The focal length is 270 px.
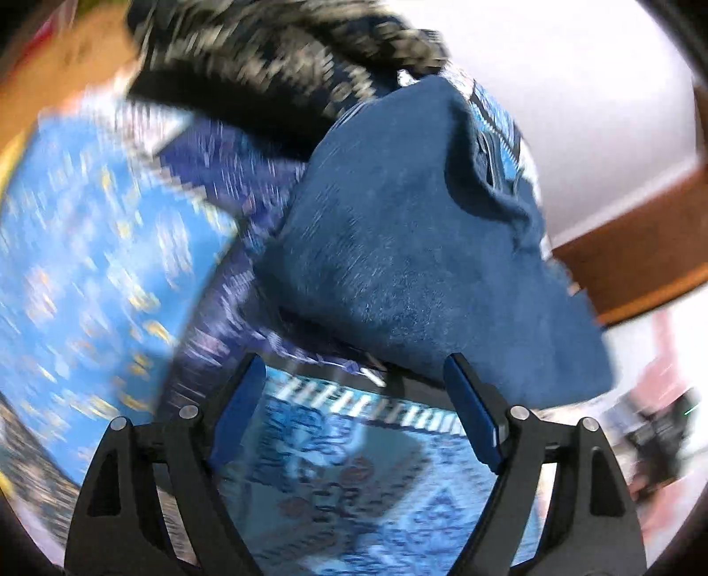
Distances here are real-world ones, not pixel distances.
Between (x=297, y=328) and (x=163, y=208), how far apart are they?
4.47 inches

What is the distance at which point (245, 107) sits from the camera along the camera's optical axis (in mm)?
166

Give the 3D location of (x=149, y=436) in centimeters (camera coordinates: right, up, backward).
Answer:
(-6.2, -4.6, -5.6)

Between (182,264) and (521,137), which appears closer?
(182,264)

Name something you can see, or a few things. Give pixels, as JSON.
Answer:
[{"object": "blue denim garment", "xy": [411, 247]}, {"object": "patterned blue bedspread", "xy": [89, 247]}]

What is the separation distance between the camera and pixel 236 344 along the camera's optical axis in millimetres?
144

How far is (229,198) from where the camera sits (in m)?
0.163

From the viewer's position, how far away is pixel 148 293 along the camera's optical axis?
0.394 ft

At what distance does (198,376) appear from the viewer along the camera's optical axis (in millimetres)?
127

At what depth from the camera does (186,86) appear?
139 mm

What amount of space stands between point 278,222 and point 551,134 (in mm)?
1719

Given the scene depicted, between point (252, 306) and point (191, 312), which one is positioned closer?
point (191, 312)

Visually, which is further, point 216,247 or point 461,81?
point 461,81

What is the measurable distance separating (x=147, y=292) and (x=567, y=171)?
2042 millimetres

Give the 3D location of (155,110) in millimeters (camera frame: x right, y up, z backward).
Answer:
(-146, 129, -127)

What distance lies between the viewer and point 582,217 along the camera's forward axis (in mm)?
1537

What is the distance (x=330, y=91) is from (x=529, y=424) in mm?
213

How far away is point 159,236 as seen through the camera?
0.128 meters
